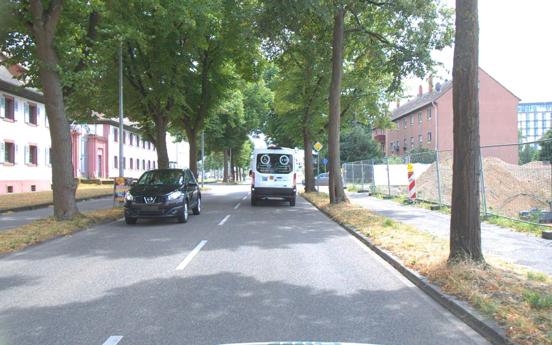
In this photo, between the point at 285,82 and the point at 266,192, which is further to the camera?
the point at 285,82

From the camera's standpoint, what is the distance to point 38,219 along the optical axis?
14.2m

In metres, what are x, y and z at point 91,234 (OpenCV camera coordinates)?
(-4.72, 1.55, 11.59)

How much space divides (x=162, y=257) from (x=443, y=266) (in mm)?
4757

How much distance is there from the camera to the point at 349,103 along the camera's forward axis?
3087cm

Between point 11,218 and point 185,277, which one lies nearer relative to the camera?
point 185,277

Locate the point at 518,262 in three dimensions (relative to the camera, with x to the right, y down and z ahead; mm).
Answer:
(3597, 1338, 7016)

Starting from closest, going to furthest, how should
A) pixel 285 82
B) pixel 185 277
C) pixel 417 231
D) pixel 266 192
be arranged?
pixel 185 277 < pixel 417 231 < pixel 266 192 < pixel 285 82

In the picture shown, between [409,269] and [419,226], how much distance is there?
4.88 metres

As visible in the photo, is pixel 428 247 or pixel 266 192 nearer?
pixel 428 247

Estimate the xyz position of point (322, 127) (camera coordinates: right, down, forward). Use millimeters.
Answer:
(2606, -2486, 28882)

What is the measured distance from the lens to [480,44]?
249 inches

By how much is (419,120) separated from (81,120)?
44350 mm

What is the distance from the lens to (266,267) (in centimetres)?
735

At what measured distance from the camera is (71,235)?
11323mm

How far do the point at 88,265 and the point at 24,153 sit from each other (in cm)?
3083

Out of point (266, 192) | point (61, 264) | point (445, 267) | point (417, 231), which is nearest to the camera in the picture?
point (445, 267)

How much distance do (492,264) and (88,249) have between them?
291 inches

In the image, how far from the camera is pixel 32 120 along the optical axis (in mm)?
36062

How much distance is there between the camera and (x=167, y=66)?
24731mm

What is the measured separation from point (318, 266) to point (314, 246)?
6.78 feet

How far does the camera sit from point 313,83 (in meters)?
23.8

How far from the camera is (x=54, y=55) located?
1204 cm
